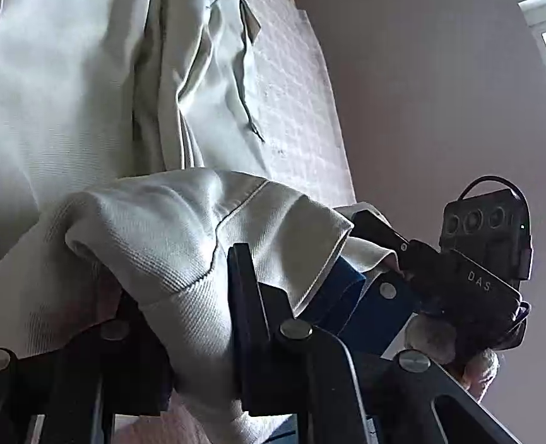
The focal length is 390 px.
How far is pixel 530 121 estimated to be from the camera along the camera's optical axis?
0.996 meters

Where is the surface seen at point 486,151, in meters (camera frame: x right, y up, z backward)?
(0.683, 0.188, -1.080)

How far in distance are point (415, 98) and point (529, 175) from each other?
1.511 feet

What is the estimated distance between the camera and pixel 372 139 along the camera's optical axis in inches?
49.47

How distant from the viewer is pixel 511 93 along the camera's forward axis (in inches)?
39.64

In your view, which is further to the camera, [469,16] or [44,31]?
[469,16]

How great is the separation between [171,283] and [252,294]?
2.4 cm

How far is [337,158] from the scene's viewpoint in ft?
2.032

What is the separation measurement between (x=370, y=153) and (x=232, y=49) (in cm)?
100.1

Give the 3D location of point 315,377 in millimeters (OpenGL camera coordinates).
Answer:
(10, -32, -76)

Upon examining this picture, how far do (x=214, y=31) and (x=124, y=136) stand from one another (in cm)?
15.7

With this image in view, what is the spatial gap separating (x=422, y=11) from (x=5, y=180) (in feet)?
4.275

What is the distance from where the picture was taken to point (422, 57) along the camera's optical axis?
1.118m

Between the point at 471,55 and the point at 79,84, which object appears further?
the point at 471,55

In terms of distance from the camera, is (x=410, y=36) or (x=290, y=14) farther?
(x=410, y=36)

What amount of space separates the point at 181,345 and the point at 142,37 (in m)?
0.230

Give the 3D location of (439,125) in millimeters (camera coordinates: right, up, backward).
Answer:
(542, 283, -1141)

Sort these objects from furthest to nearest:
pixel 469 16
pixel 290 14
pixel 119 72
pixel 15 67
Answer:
pixel 469 16 → pixel 290 14 → pixel 119 72 → pixel 15 67

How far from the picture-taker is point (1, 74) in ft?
0.461

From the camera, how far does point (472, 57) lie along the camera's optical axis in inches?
41.02

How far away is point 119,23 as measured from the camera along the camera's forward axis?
22.2 centimetres

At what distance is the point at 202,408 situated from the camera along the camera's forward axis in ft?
0.285

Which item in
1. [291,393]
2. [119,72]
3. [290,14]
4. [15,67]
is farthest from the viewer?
[290,14]
